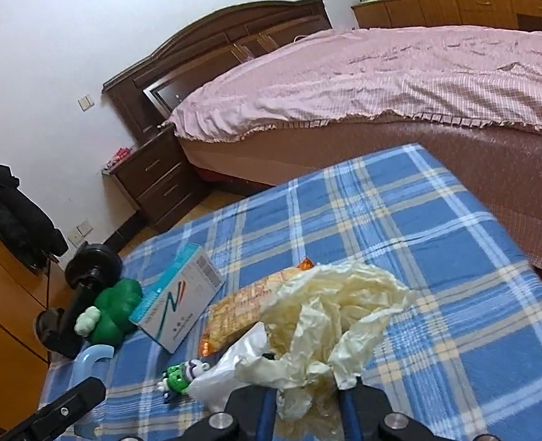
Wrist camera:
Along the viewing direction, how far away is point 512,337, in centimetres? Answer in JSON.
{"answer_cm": 13.4}
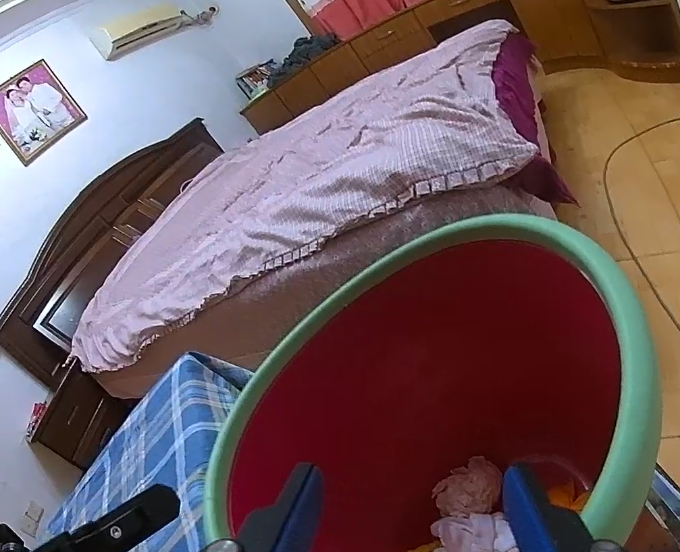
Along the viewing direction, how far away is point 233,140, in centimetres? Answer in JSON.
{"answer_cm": 327.1}
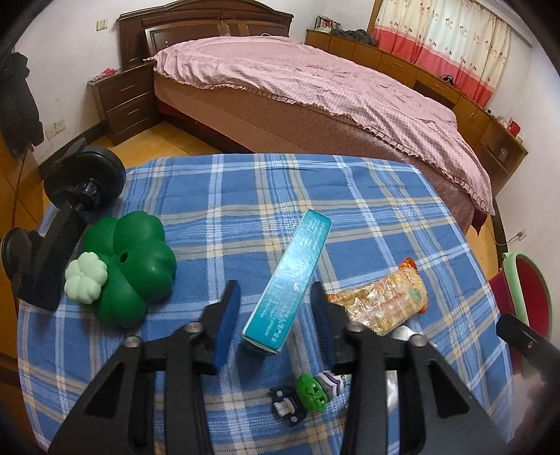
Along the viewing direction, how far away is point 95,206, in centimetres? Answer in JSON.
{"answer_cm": 13.8}
